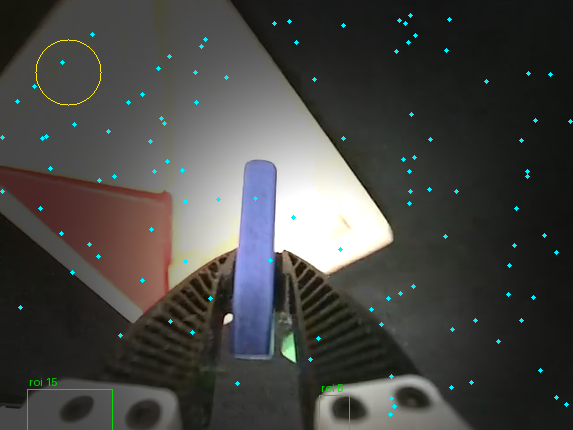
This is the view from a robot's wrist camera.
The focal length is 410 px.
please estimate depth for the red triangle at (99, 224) about 15.7cm
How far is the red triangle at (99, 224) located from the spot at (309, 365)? about 10.9cm
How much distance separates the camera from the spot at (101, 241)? about 16.2cm
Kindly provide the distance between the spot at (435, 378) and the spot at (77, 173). about 18.3cm
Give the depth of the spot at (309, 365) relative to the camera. about 8.4cm
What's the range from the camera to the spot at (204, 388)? about 8.5cm
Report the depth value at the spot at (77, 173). about 14.8cm
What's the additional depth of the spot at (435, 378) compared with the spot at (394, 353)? about 11.1cm
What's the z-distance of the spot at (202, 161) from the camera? about 14.6cm
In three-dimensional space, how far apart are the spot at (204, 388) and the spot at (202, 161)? about 8.3cm
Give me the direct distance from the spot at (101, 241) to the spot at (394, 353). about 12.2cm
